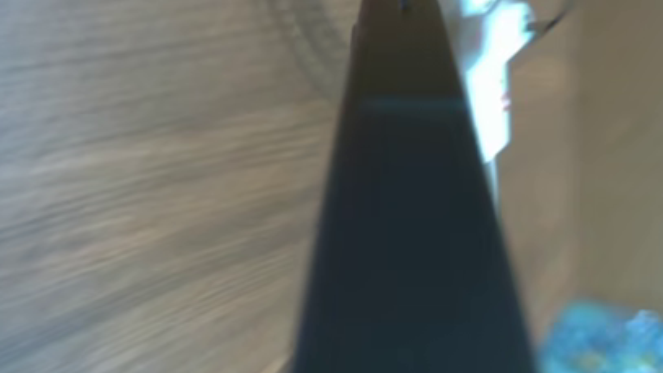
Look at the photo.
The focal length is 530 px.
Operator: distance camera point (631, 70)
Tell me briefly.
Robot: I'd estimate 758 millimetres.
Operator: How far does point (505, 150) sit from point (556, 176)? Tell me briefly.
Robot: The distance is about 199 millimetres.
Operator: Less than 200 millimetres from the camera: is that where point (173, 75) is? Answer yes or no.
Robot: No
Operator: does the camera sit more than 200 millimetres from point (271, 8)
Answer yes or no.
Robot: Yes
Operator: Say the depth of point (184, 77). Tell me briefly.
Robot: 297 millimetres.
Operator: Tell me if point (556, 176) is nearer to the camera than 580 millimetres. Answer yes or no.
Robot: No
